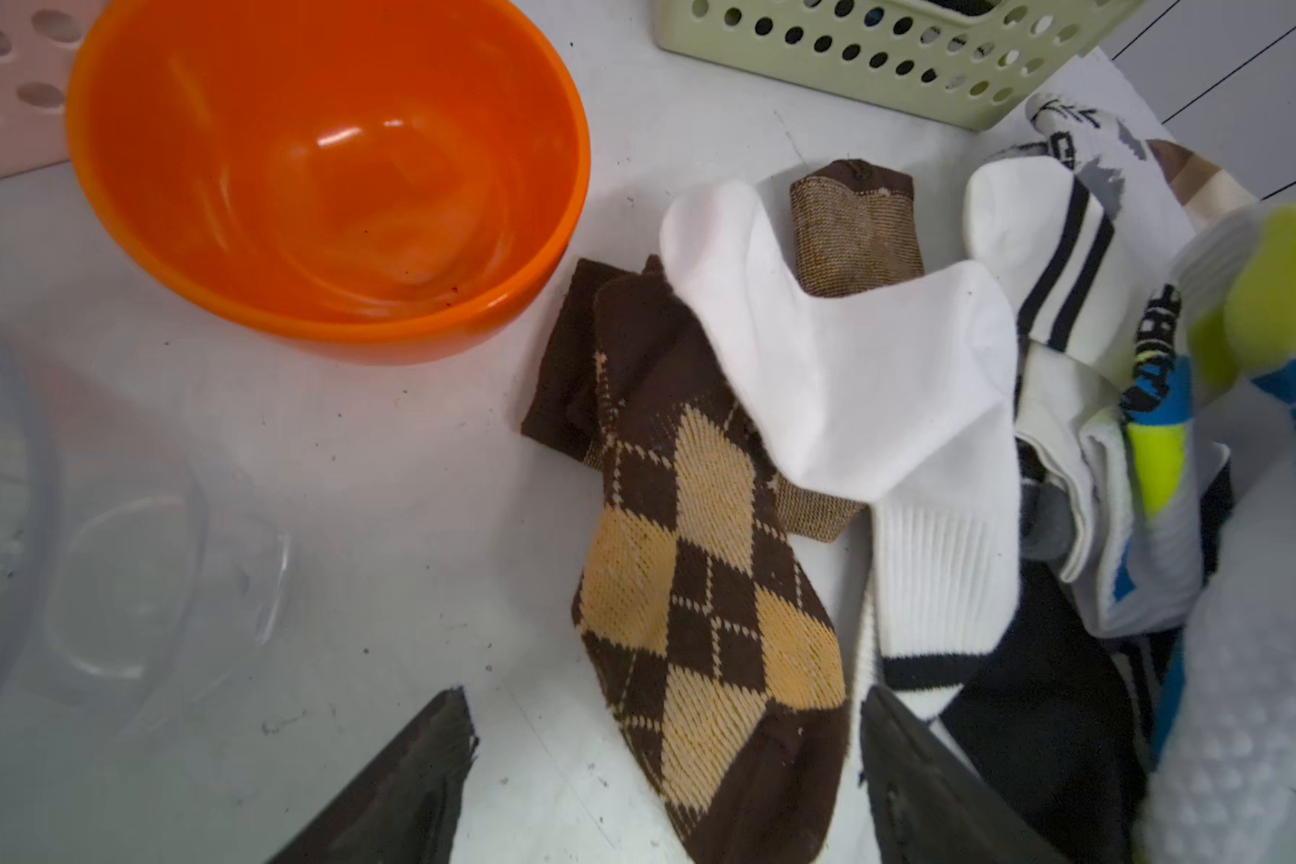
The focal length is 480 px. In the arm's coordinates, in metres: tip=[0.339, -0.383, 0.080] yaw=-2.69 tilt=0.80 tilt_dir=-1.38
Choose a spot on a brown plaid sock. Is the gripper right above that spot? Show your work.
Brown plaid sock: pixel (703, 622)
Spot straight below the gripper: (619, 684)
Error right in the picture ≈ 0.025 m
Error up in the picture ≈ 0.012 m
Picture right, in the arm's axes = (cos(yaw), sin(yaw)) = (cos(-2.69), sin(-2.69)) = (-0.900, -0.436)
Picture up, in the arm's axes = (-sin(yaw), cos(yaw)) = (0.436, -0.900)
Move = error right × picture right + error up × picture up = 0.025 × (-0.900, -0.436) + 0.012 × (0.436, -0.900) = (-0.017, -0.022) m
New position = tip + move = (0.339, -0.383) + (-0.017, -0.022) = (0.322, -0.405) m
Distance to move = √((-0.017)² + (-0.022)²) = 0.028 m
Lined up (within 0.02 m)? 0.028 ≥ 0.02, so no
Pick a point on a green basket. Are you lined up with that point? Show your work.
Green basket: pixel (928, 61)
Spot straight below the gripper: (619, 684)
Error right in the picture ≈ 0.144 m
Error up in the picture ≈ 0.240 m
Picture right, in the arm's axes = (cos(yaw), sin(yaw)) = (cos(-2.69), sin(-2.69)) = (-0.900, -0.436)
Picture up, in the arm's axes = (-sin(yaw), cos(yaw)) = (0.436, -0.900)
Move = error right × picture right + error up × picture up = 0.144 × (-0.900, -0.436) + 0.240 × (0.436, -0.900) = (-0.025, -0.279) m
New position = tip + move = (0.339, -0.383) + (-0.025, -0.279) = (0.314, -0.662) m
Distance to move = √((-0.025)² + (-0.279)²) = 0.280 m
Lined up (within 0.02 m)? 0.280 ≥ 0.02, so no
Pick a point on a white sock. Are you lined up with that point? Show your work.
White sock: pixel (870, 382)
Spot straight below the gripper: (619, 684)
Error right in the picture ≈ 0.074 m
Error up in the picture ≈ 0.076 m
Picture right, in the arm's axes = (cos(yaw), sin(yaw)) = (cos(-2.69), sin(-2.69)) = (-0.900, -0.436)
Picture up, in the arm's axes = (-sin(yaw), cos(yaw)) = (0.436, -0.900)
Move = error right × picture right + error up × picture up = 0.074 × (-0.900, -0.436) + 0.076 × (0.436, -0.900) = (-0.033, -0.101) m
New position = tip + move = (0.339, -0.383) + (-0.033, -0.101) = (0.306, -0.484) m
Distance to move = √((-0.033)² + (-0.101)²) = 0.106 m
Lined up (within 0.02 m)? 0.106 ≥ 0.02, so no
